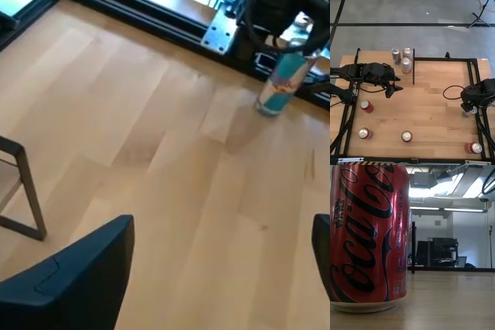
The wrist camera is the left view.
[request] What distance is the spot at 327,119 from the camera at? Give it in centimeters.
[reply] About 62.6 cm
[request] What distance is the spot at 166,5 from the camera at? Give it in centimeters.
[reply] About 70.2 cm
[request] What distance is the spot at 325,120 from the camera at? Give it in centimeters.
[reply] About 62.2 cm
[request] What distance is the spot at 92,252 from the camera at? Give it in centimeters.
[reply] About 7.7 cm
